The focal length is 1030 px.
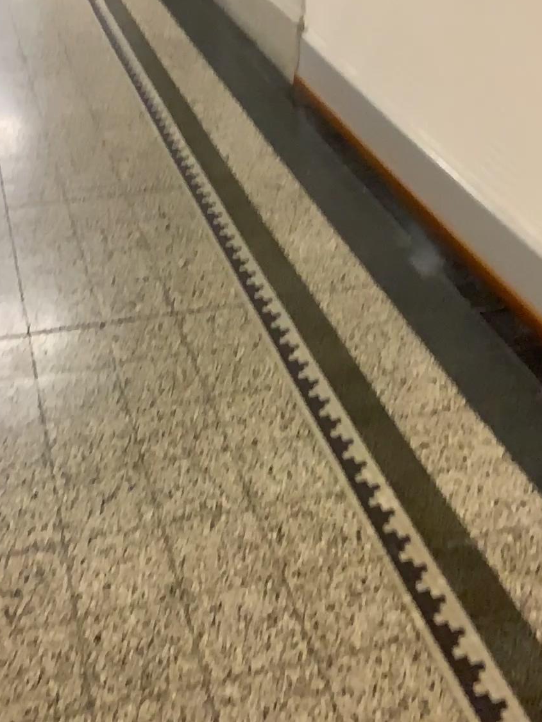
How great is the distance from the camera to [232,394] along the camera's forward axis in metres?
2.53

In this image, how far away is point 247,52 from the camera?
4.77 metres

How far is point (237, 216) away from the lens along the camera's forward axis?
3343 millimetres

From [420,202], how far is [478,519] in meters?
1.48

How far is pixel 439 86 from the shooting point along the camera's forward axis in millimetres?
3190

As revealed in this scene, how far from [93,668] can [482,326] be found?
148 cm

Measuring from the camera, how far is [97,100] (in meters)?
4.22

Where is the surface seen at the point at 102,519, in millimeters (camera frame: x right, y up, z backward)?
(-353, -331, -2156)

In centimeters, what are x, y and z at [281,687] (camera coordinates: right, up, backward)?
(2, -57, -182)

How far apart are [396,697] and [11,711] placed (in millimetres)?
660

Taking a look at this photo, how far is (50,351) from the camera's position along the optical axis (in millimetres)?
2675

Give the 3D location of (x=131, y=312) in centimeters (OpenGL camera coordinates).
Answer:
(-39, 14, -284)

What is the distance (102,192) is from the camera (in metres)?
3.48

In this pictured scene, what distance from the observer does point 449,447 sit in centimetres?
239

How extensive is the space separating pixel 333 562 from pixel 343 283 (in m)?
1.11

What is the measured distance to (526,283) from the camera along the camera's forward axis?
277cm
